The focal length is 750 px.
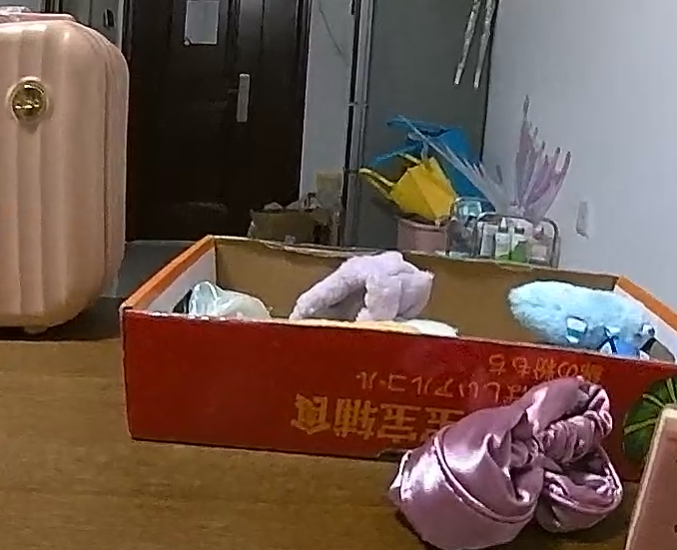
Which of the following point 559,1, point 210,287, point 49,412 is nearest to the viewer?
point 49,412

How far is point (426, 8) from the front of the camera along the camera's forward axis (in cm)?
298.6

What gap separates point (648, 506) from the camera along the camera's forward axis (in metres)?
0.279

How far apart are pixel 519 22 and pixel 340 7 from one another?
2.288m

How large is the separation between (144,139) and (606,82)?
11.637 ft

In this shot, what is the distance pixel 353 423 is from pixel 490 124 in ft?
9.156

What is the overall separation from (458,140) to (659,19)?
1187mm

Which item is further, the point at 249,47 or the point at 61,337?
the point at 249,47

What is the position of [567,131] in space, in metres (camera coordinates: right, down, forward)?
(0.667, -0.445, 2.117)

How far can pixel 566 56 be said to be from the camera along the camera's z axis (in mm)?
2149

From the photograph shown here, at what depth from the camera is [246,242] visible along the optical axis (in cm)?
57.9

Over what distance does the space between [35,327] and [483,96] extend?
9.195ft

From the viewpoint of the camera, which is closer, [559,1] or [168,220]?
[559,1]

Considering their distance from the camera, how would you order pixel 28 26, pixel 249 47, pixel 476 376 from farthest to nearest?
pixel 249 47 → pixel 28 26 → pixel 476 376

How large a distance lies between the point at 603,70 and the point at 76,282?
1.688 m

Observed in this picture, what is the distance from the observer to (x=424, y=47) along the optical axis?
3026mm

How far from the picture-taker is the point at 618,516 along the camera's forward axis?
13.16 inches

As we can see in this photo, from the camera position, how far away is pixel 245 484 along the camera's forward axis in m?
0.341

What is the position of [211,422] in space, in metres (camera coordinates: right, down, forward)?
(-0.065, 0.074, 0.371)

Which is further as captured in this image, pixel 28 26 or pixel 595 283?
pixel 595 283

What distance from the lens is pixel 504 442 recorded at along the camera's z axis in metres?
0.285

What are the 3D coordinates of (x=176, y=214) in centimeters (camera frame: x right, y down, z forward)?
(-106.7, -42.7, 490.8)

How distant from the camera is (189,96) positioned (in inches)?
186.46
